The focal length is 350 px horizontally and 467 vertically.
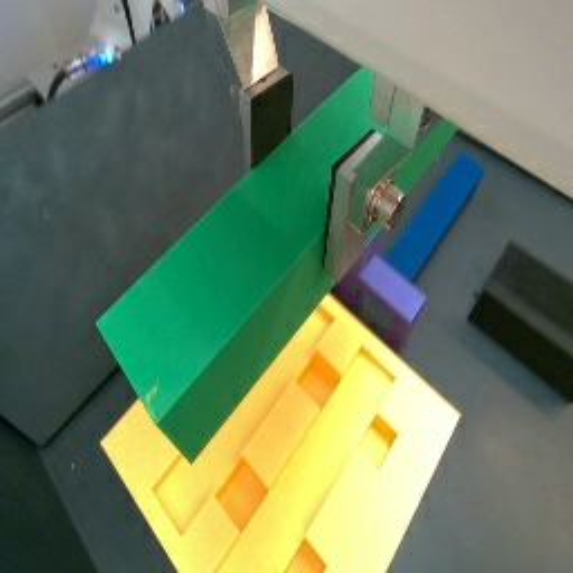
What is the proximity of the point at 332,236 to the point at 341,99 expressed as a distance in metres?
0.063

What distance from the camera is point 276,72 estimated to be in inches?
5.23

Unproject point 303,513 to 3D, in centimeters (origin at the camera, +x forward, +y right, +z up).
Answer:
(29.3, 2.0, -14.2)

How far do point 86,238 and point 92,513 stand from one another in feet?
0.684

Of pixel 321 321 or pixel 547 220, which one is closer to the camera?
pixel 321 321

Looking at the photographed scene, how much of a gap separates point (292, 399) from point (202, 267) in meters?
0.224

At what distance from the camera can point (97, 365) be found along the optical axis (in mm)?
383

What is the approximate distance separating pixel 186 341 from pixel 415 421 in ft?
0.869

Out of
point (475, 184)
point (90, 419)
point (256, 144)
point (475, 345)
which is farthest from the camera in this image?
point (475, 184)

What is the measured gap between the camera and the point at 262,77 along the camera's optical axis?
130 millimetres

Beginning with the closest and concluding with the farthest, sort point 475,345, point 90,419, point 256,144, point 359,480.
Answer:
point 256,144, point 359,480, point 90,419, point 475,345

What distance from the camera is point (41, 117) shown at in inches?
13.51

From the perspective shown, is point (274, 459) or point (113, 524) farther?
point (113, 524)

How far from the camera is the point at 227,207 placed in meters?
0.131

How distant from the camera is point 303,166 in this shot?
14.0cm

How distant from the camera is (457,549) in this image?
1.034 feet

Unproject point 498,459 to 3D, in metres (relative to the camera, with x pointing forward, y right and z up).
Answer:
(0.347, 0.218, -0.128)

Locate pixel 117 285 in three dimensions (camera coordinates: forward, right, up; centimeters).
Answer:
(39.2, -18.2, 0.3)

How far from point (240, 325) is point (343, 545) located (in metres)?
0.226

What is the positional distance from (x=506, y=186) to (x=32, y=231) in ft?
1.988

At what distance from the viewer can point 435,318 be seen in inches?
16.47

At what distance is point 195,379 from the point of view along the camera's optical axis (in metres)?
0.104

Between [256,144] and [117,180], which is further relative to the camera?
[117,180]
